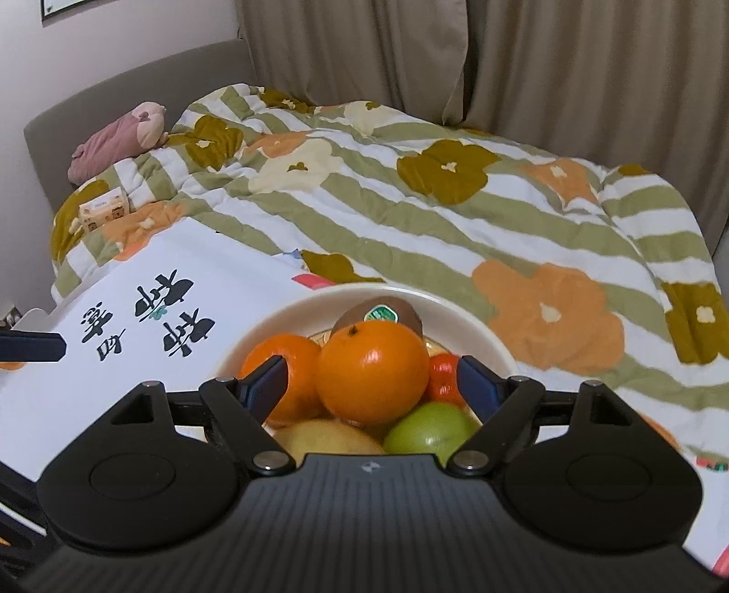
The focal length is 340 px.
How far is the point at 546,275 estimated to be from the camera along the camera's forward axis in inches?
20.85

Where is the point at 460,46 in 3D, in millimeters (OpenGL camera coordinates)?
(261, 664, -774)

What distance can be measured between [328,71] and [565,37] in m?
0.948

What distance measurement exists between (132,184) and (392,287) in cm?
94.5

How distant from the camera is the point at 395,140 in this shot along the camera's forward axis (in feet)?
3.190

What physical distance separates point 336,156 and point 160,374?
2.497 ft

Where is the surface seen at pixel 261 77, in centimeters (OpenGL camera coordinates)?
(-52.5, 99.8, -140.0)

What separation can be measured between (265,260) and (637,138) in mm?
1135

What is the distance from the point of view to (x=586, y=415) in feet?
0.221

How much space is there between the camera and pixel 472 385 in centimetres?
11.5

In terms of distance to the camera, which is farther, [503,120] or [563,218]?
[503,120]

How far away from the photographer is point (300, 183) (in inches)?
31.10

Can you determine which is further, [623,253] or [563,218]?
[563,218]

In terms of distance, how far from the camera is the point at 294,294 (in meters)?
0.297

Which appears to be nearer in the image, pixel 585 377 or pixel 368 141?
pixel 585 377

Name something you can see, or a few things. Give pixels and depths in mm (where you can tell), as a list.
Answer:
- kiwi (380, 314)
- bowl (474, 321): 219 mm
- small red fruit (444, 372): 189 mm

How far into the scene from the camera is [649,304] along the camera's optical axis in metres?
0.433

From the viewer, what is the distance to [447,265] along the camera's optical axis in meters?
0.557
